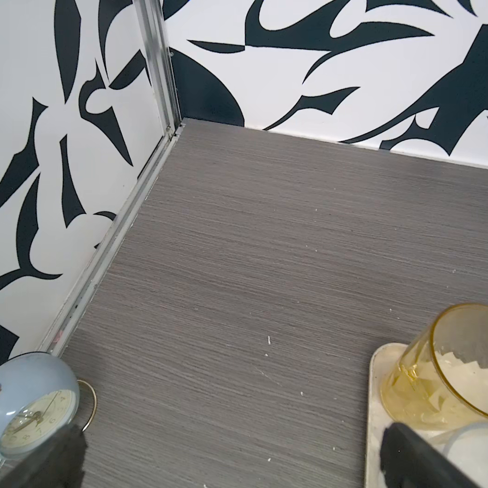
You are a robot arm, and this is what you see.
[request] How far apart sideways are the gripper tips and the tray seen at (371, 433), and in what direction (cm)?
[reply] right: 15.1 cm
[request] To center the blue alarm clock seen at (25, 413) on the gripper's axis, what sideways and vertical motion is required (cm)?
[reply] left: 17.6 cm, then down: 14.3 cm
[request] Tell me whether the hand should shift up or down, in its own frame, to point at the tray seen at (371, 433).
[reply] down
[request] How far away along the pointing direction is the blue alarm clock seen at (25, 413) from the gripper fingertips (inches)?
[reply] 5.1 in
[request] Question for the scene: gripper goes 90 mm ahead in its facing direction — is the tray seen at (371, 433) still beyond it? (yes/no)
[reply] yes
